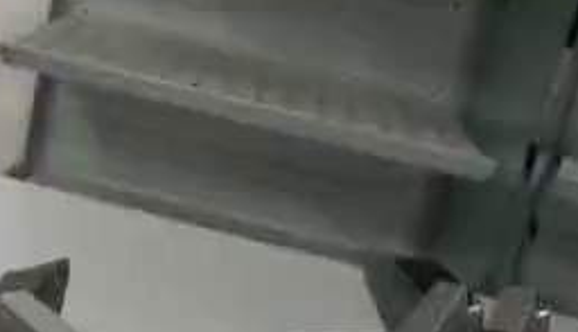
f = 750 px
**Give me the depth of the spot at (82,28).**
151.5 cm, roughly.

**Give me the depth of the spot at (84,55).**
135.7 cm, roughly.

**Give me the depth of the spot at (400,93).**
165.1 cm, roughly.

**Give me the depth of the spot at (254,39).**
163.0 cm, roughly.

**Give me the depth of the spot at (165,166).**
170.7 cm, roughly.

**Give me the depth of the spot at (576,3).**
116.2 cm, roughly.

